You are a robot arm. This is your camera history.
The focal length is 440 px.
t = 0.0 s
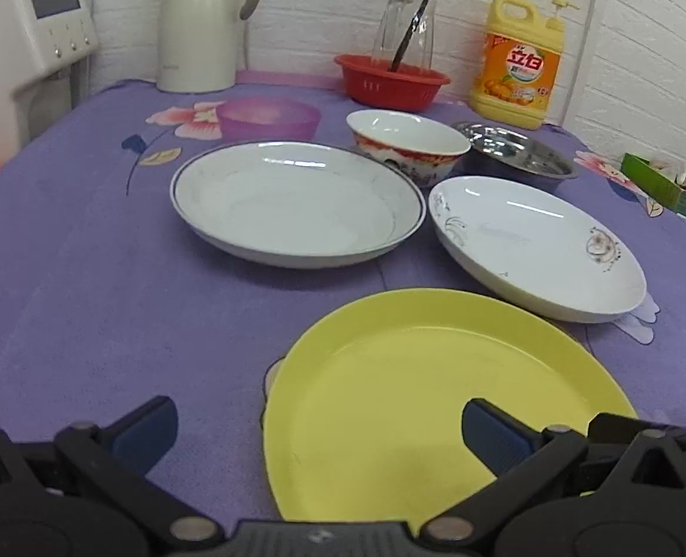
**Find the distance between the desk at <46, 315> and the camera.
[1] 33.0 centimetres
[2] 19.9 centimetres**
2

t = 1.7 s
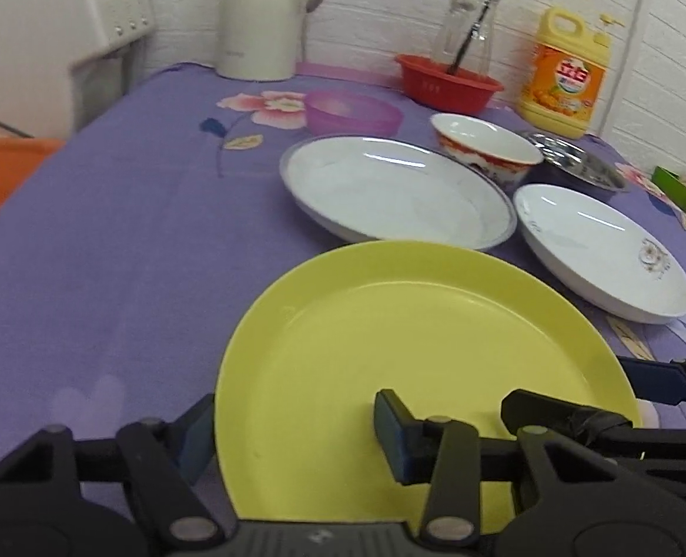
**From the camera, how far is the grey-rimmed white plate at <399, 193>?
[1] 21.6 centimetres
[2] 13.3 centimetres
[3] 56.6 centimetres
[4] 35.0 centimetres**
4

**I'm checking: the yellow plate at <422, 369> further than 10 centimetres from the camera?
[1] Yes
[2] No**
1

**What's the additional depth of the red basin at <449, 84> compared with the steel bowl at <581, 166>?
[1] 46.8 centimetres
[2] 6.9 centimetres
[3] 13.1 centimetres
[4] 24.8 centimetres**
3

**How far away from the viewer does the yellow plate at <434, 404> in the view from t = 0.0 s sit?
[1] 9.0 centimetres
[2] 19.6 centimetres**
2

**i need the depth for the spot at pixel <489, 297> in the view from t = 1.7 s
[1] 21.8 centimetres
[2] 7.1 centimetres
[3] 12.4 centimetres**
1

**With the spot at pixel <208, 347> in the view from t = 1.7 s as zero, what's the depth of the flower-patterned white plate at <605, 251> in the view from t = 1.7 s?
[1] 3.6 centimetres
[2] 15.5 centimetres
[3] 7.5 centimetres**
2

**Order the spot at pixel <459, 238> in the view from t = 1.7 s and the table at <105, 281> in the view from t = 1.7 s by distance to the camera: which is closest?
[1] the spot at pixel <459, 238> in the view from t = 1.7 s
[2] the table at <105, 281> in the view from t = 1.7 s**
2

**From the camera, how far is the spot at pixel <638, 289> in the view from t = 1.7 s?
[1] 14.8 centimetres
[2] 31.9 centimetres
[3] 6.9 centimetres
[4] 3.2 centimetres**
2

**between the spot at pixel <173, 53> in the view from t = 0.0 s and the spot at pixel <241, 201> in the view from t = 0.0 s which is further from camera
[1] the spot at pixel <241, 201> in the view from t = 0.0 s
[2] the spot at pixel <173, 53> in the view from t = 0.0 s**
2

